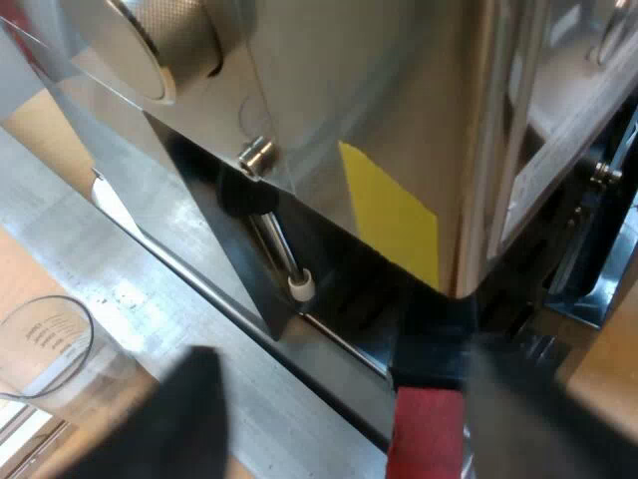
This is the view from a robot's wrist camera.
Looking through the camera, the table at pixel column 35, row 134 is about 20 inches away.
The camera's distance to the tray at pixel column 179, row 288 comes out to 14 inches.
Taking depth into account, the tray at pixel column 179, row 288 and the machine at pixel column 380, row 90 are 11 inches apart.
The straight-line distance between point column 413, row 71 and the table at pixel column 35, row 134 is 19 inches.
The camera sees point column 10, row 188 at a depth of 17 inches.
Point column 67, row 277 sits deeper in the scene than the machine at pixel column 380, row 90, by 11 inches.
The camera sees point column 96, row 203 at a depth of 16 inches.
